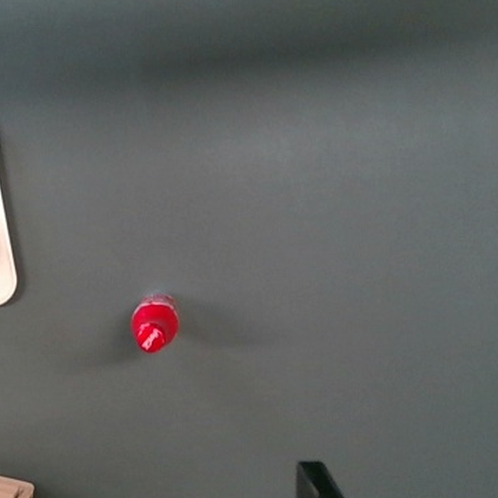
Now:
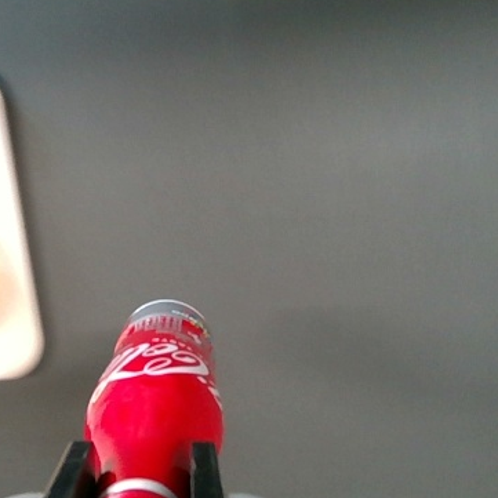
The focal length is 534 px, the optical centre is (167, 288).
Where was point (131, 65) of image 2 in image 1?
[73, 101]
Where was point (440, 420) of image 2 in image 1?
[274, 324]
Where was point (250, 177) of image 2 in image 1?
[150, 172]
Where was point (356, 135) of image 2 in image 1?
[215, 146]
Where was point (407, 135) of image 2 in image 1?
[246, 146]
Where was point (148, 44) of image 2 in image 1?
[83, 88]
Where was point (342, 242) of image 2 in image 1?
[209, 212]
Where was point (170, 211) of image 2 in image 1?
[100, 194]
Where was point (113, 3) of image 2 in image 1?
[61, 61]
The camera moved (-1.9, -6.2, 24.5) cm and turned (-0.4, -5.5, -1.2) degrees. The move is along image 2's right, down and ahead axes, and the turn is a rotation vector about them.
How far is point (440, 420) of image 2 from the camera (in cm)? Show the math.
Match in image 1: (274, 324)
Lens distortion: small
With the camera's turn undone = (274, 324) rotated by (0.4, 5.5, 1.2) degrees = (328, 324)
Parallax in x = 328 − 440 = -112 px
Pixels from centre = 328 − 167 = 161 px
Depth = (focal length × move right − pixels from centre × move ahead) ÷ parallax = (534 × (-1.9) − 161 × 24.5) ÷ (-112) = (-1014.6 − 3944.5) ÷ (-112) = -4959.1 ÷ (-112) = 44.3 cm
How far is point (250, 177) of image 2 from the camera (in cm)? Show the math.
Match in image 1: (150, 172)
Lens distortion: small
With the camera's turn undone = (150, 172) rotated by (0.4, 5.5, 1.2) degrees = (204, 168)
Parallax in x = 204 − 250 = -46 px
Pixels from centre = 204 − 167 = 37 px
Depth = (focal length × move right − pixels from centre × move ahead) ÷ parallax = (534 × (-1.9) − 37 × 24.5) ÷ (-46) = (-1014.6 − 906.5) ÷ (-46) = -1921.1 ÷ (-46) = 41.8 cm
